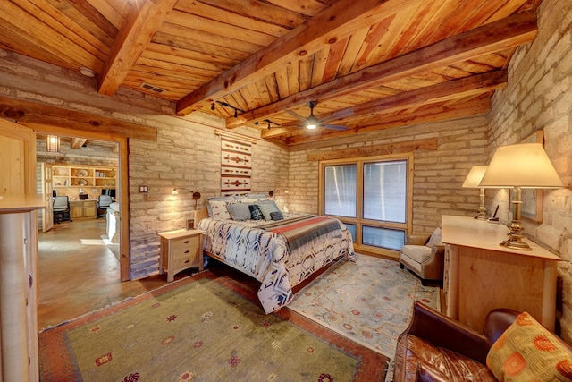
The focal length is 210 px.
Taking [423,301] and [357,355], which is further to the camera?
[423,301]

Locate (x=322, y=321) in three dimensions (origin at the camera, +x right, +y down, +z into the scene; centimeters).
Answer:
(37, 134, 211)

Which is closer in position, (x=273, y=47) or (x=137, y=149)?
(x=273, y=47)

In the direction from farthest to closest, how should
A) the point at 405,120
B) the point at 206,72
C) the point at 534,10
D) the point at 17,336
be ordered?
the point at 405,120
the point at 206,72
the point at 534,10
the point at 17,336

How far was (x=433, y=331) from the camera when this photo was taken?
1.29 meters

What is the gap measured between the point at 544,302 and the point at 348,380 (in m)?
1.30

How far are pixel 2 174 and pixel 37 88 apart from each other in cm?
104

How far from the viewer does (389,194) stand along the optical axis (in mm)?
4102

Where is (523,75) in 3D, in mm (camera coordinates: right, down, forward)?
(2022, -982, 1750)

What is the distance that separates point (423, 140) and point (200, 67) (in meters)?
3.63

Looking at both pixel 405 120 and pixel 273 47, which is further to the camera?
pixel 405 120

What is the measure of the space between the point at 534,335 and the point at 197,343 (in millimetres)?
2198

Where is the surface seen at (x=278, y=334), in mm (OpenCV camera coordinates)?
(-71, 1343, 1929)

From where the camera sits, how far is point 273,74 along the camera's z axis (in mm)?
2447

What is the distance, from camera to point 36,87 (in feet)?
7.37

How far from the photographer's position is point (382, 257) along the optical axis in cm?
399

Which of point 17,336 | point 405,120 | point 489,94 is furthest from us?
point 405,120

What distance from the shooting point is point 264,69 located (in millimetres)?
1962

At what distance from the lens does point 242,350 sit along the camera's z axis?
5.70ft

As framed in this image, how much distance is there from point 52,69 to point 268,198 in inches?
151

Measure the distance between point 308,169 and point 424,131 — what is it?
2.48 meters

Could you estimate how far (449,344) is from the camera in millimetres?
1249

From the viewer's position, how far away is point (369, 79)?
2170 millimetres
